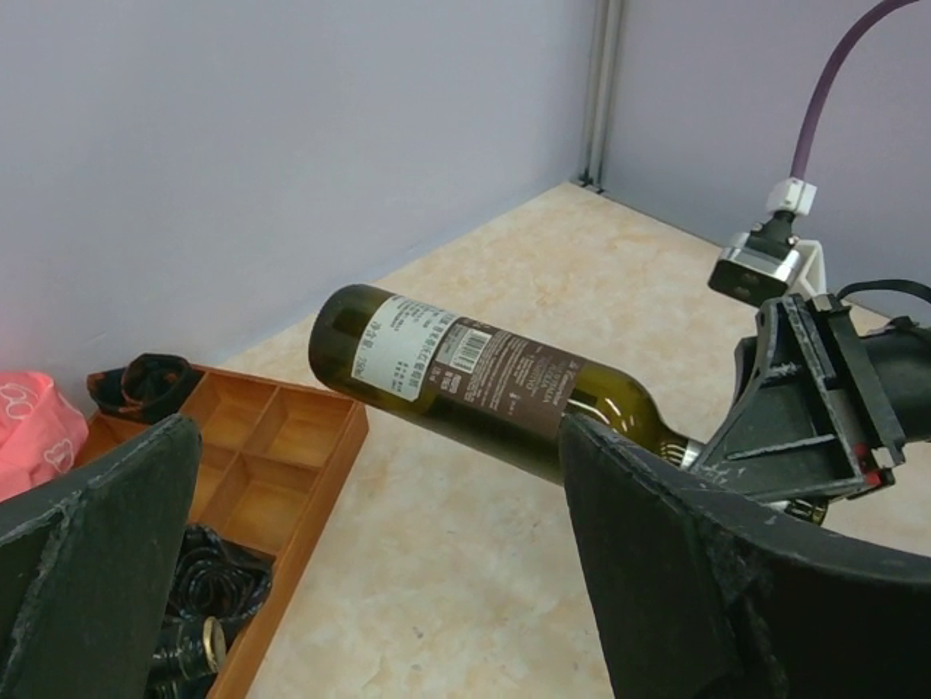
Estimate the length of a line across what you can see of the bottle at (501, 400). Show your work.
Actual size: about 6.8 cm
Endpoints: (484, 451), (523, 339)
Size in the image = sqrt((523 - 484)^2 + (451 - 339)^2) = 119 px
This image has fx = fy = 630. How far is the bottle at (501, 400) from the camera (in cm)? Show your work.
Depth = focal length * actual size / size in the image = 630 * 6.8 / 119 = 36.0 cm
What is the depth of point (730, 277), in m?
0.38
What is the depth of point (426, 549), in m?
0.53
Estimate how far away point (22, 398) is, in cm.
55.1
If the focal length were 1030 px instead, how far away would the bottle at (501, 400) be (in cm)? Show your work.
Depth = focal length * actual size / size in the image = 1030 * 6.8 / 119 = 58.9 cm
